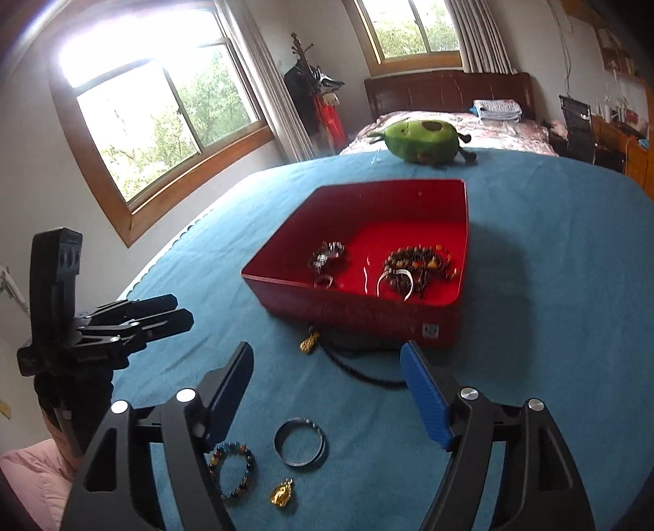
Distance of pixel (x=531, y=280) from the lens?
22.2 cm
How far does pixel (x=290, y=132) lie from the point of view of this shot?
184.5 cm
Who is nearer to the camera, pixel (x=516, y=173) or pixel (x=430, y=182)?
Pixel (x=430, y=182)
